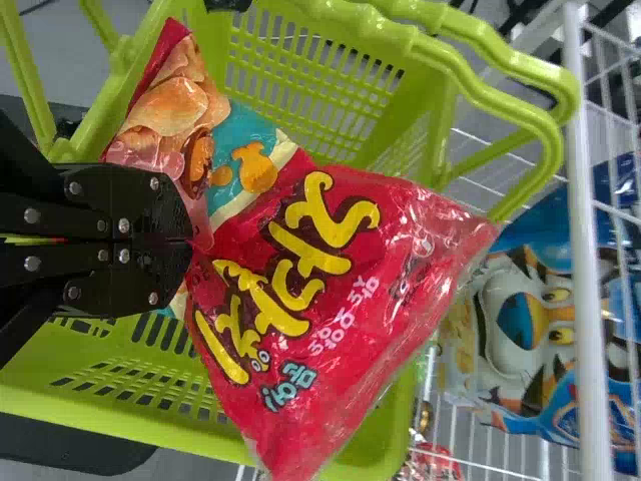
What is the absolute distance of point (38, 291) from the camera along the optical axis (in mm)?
112

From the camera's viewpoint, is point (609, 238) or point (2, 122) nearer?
point (2, 122)

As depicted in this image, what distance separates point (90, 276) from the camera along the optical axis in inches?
4.89

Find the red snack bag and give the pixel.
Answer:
[311, 262]

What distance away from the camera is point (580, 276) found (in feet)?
0.687

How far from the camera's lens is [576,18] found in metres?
0.287

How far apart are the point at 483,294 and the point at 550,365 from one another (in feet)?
0.306

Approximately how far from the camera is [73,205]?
4.82 inches

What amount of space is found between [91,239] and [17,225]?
0.095ft

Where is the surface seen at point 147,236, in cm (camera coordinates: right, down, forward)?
(-6.8, 0.0, 15.1)

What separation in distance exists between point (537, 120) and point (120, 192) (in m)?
0.166

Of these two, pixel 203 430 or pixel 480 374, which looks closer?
pixel 203 430

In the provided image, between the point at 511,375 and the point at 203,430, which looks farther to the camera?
the point at 511,375

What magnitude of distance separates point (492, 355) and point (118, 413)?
33.2cm

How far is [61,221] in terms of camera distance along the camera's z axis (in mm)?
111

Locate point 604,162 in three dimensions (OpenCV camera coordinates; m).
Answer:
(0.260, -0.070, 0.364)

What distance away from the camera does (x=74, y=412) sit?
24.1 centimetres

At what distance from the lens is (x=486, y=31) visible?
154 millimetres
